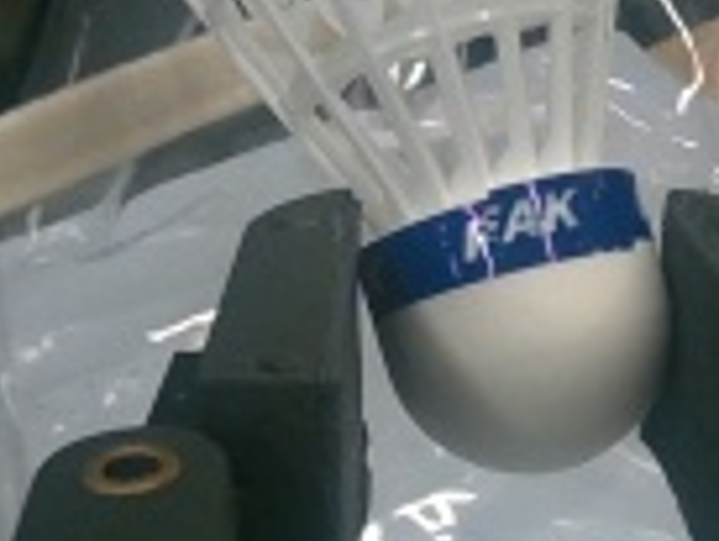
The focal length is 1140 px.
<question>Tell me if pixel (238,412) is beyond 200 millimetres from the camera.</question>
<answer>no</answer>
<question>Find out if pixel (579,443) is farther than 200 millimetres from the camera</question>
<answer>no</answer>
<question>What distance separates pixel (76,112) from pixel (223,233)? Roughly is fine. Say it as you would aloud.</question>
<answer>two hundred ninety-eight millimetres</answer>
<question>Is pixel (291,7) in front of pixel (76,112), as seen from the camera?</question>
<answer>yes</answer>
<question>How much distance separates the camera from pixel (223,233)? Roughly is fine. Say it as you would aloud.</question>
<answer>four hundred thirty-six millimetres</answer>
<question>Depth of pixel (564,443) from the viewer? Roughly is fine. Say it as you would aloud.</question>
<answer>ninety-eight millimetres</answer>
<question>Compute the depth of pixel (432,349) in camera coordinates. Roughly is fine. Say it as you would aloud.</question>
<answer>ninety-eight millimetres</answer>
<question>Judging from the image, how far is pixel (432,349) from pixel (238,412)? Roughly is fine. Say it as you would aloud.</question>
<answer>twenty-six millimetres</answer>
